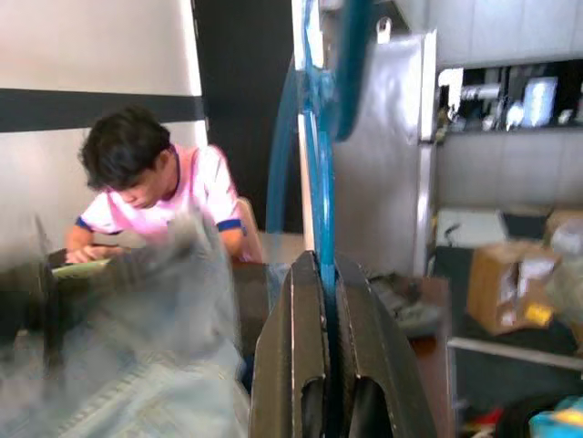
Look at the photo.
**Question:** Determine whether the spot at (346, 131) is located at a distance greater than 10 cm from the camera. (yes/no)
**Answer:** no

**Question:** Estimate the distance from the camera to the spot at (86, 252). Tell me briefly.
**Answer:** I'd say 97.4 cm.

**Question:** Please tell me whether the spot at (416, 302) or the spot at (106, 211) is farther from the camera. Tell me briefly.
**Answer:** The farther one is the spot at (106, 211).

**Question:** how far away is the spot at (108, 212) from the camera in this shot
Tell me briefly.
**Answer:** It's about 109.7 cm away.

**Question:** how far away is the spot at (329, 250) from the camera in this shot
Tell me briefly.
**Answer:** Around 9.2 cm.

